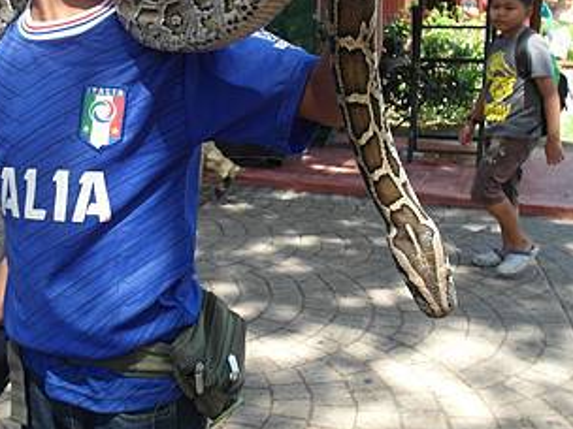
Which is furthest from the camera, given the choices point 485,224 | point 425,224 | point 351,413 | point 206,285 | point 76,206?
point 485,224

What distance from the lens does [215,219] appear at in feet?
21.8

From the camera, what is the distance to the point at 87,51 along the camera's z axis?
173 cm

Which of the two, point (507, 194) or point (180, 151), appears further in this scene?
point (507, 194)

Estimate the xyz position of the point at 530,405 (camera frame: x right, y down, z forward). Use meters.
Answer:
(1.10, 0.87, 4.04)

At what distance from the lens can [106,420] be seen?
1.76m

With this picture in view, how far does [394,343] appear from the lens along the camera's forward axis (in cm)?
459

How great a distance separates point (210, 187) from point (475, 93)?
4.31 metres

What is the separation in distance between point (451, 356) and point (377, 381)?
0.52 metres

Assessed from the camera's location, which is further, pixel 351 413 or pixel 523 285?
pixel 523 285

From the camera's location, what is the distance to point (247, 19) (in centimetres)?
177

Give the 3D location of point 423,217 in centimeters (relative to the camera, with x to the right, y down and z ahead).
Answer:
(33, 0, 207)

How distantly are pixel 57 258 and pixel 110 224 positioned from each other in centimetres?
14

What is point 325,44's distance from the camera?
1.83 metres

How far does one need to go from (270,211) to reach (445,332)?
99.6 inches

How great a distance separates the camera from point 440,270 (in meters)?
1.99

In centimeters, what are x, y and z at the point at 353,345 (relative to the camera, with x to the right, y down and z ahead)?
(35, 69, 454)

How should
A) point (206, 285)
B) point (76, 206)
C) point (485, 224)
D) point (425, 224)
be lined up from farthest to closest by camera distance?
point (485, 224) → point (206, 285) → point (425, 224) → point (76, 206)

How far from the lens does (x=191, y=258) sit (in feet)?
6.12

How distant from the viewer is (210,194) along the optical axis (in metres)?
7.15

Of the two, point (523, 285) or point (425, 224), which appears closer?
point (425, 224)

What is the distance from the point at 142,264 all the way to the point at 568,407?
2.89 meters

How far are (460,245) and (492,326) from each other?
1.48m
